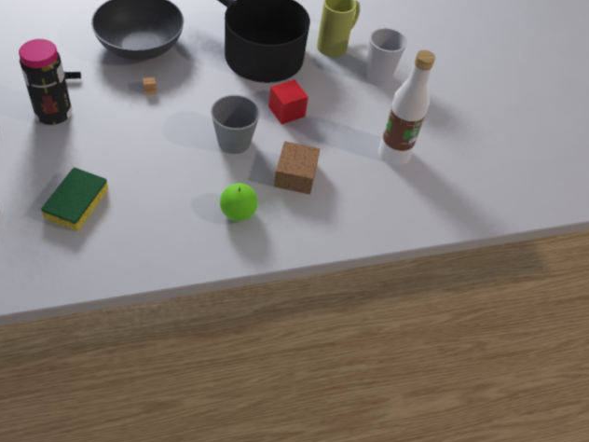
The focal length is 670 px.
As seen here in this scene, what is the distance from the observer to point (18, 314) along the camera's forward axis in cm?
98.0

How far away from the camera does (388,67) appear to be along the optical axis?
130.8 cm

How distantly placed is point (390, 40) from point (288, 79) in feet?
0.710

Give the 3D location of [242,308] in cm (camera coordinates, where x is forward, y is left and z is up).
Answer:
(180.4, 14.0, -23.6)

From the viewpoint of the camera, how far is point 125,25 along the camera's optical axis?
137.4cm

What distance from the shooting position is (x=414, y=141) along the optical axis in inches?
46.82

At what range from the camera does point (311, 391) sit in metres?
1.686

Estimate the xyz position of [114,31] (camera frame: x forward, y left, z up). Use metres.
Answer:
(1.357, 0.374, 0.394)

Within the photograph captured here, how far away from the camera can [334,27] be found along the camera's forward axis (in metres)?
1.335

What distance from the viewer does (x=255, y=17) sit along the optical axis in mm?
1390

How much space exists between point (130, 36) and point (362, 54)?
1.605 ft

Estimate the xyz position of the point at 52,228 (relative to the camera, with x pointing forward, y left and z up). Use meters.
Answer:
(1.071, 0.395, -0.013)

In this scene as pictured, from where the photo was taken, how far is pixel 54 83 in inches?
44.49

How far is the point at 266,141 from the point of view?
1234 millimetres
